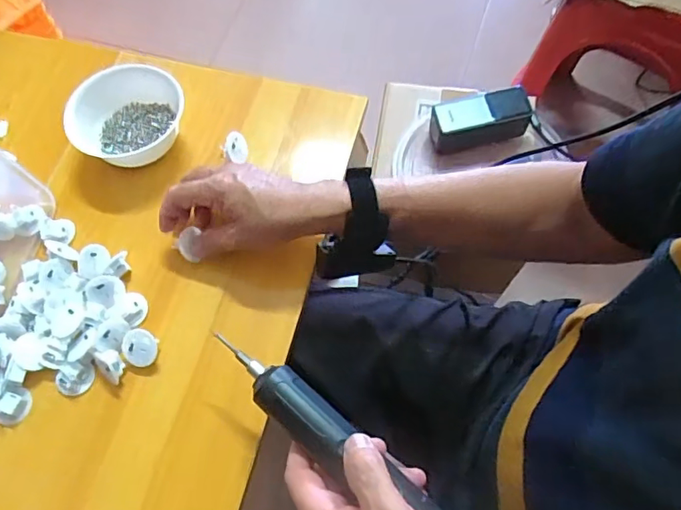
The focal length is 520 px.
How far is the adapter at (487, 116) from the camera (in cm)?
74.9
